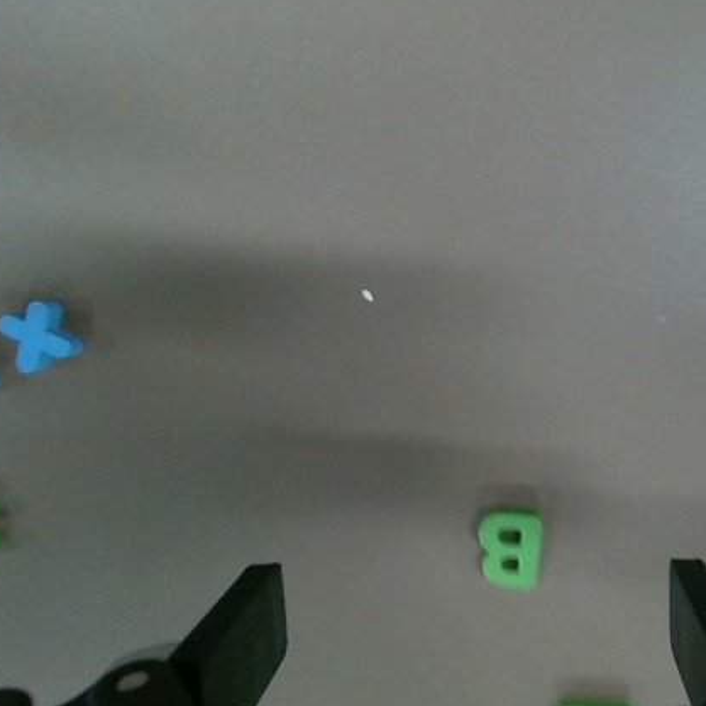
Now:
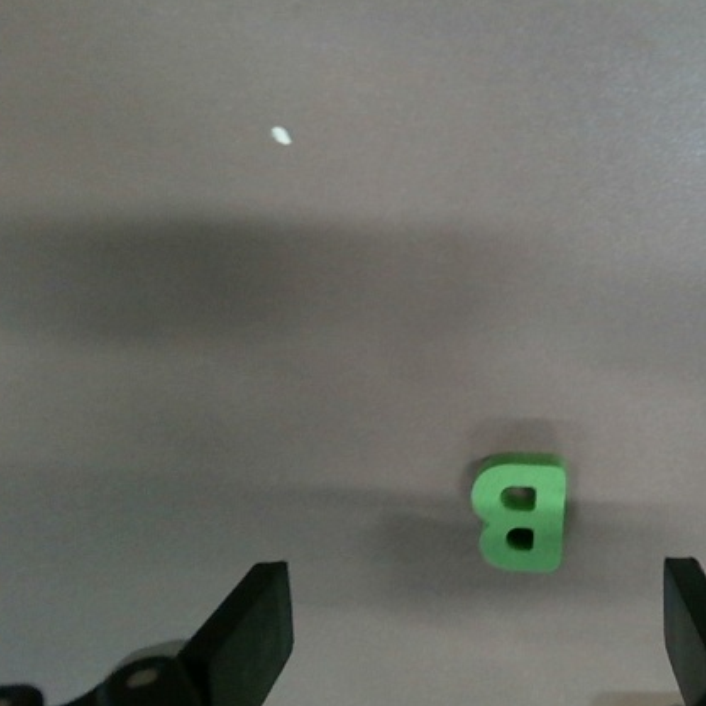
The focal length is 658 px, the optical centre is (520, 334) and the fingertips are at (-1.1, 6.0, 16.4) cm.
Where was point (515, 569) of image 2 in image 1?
[505, 587]
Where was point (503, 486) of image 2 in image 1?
[500, 529]
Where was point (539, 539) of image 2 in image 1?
[522, 566]
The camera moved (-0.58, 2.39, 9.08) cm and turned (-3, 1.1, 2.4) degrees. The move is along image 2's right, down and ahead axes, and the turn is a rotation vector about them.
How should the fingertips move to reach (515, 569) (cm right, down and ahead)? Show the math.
Same point in image 1: (505, 587)
Lens distortion: small, but the parallax is too slight for a reliable depth
Estimated depth: about 17.8 cm
Right of the camera = (x - centre x) * depth / focal length = (515 - 520) * 17.8 / 658 = -0.1 cm
Down from the camera = (y - centre y) * depth / focal length = (569 - 334) * 17.8 / 658 = 6.4 cm
Offset = (right, down, depth) - fingertips = (-0.1, 6.4, 17.8) - (-1.1, 6.0, 16.4) = (1.0, 0.4, 1.4) cm
Between the fingers? maybe
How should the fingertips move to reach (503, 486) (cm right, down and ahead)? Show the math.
Same point in image 1: (500, 529)
Lens distortion: small
Corrected for the turn = (500, 529) rotated by (3, -1.1, -2.4) degrees = (495, 493)
Shift in x = 495 - 503 = -8 px, too small to triangulate
Estimated depth: about 17.4 cm
Right of the camera = (x - centre x) * depth / focal length = (503 - 520) * 17.4 / 658 = -0.4 cm
Down from the camera = (y - centre y) * depth / focal length = (486 - 334) * 17.4 / 658 = 4.0 cm
Offset = (right, down, depth) - fingertips = (-0.4, 4.0, 17.4) - (-1.1, 6.0, 16.4) = (0.7, -2.0, 1.0) cm
Between the fingers? maybe
